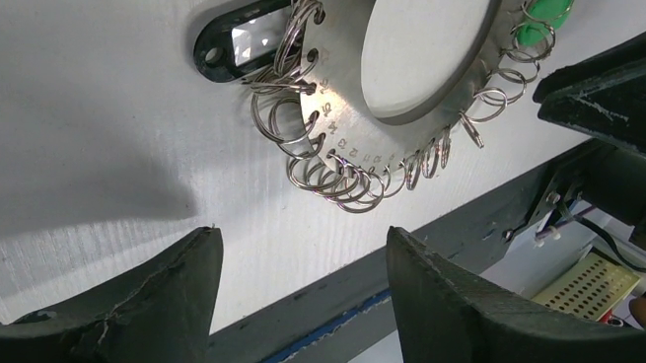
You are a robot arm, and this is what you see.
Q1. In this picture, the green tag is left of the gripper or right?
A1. right

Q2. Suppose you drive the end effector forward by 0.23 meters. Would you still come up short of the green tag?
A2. no

